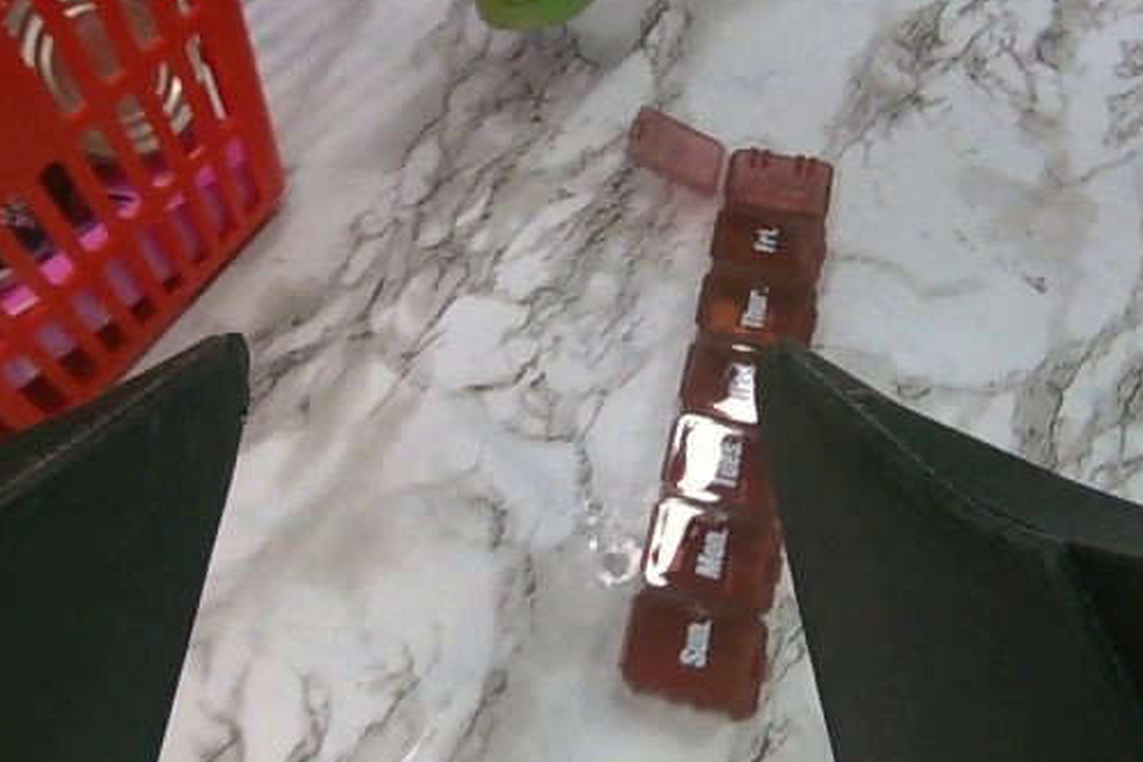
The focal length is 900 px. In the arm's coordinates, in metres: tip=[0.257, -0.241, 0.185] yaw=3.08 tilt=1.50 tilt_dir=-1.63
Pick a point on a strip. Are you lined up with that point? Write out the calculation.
Strip: pixel (726, 425)
Spot straight below the gripper: (558, 617)
Offset right in the picture ≈ 0.056 m
Offset up in the picture ≈ 0.052 m
Picture right, in the arm's axes = (cos(yaw), sin(yaw)) = (cos(3.08), sin(3.08)) = (-0.998, 0.062)
Picture up, in the arm's axes = (-sin(yaw), cos(yaw)) = (-0.062, -0.998)
Move = offset right × picture right + offset up × picture up = 0.056 × (-0.998, 0.062) + 0.052 × (-0.062, -0.998) = (-0.059, -0.048) m
Target = tip + move = (0.257, -0.241) + (-0.059, -0.048) = (0.198, -0.289) m
Length of the move = √((-0.059)² + (-0.048)²) = 0.076 m
Lined up (within 0.02 m)? 0.076 ≥ 0.02, so no
